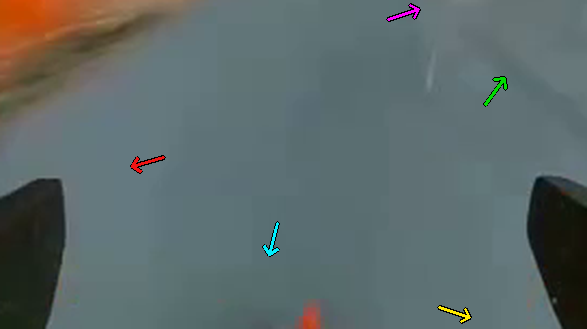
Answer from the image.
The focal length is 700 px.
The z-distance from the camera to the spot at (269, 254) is 29.8 cm.
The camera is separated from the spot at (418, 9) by 34.5 cm.
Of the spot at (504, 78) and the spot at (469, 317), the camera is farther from the spot at (504, 78).
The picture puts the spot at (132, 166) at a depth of 32.7 cm.
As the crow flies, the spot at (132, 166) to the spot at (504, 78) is 17.5 cm.
